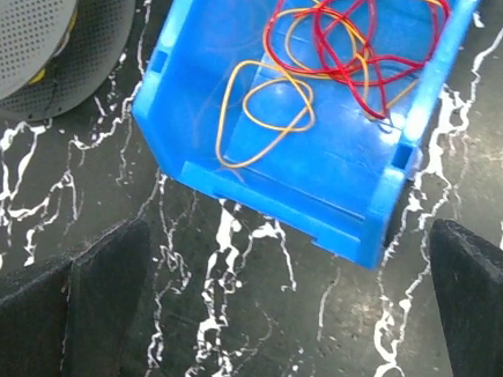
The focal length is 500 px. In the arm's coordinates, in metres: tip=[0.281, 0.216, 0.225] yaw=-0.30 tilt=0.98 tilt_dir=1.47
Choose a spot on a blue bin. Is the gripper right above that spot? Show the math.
Blue bin: at (327, 182)
Where the gripper would land: (381, 218)
Gap right in the image ≈ -0.038 m
Gap up in the image ≈ 0.026 m
Image right, in the arm's axes = (cos(yaw), sin(yaw)) = (cos(-0.30), sin(-0.30)) = (0.955, -0.296)
Image up, in the arm's axes = (-sin(yaw), cos(yaw)) = (0.296, 0.955)
Move = gap right · image right + gap up · image up = -0.038 · (0.955, -0.296) + 0.026 · (0.296, 0.955) = (-0.029, 0.036) m
New position = tip + move = (0.281, 0.216) + (-0.029, 0.036) = (0.252, 0.252) m
Distance to move = √((-0.029)² + 0.036²) = 0.046 m
Lined up (within 0.02 m)? 0.046 ≥ 0.02, so no
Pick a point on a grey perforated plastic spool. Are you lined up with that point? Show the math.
Grey perforated plastic spool: at (79, 69)
Where the gripper would land: (381, 218)
Gap right in the image ≈ -0.247 m
Gap up in the image ≈ 0.122 m
Image right, in the arm's axes = (cos(yaw), sin(yaw)) = (cos(-0.30), sin(-0.30)) = (0.955, -0.296)
Image up, in the arm's axes = (-sin(yaw), cos(yaw)) = (0.296, 0.955)
Move = gap right · image right + gap up · image up = -0.247 · (0.955, -0.296) + 0.122 · (0.296, 0.955) = (-0.200, 0.190) m
New position = tip + move = (0.281, 0.216) + (-0.200, 0.190) = (0.081, 0.406) m
Distance to move = √((-0.200)² + 0.190²) = 0.276 m
Lined up (within 0.02 m)? 0.276 ≥ 0.02, so no
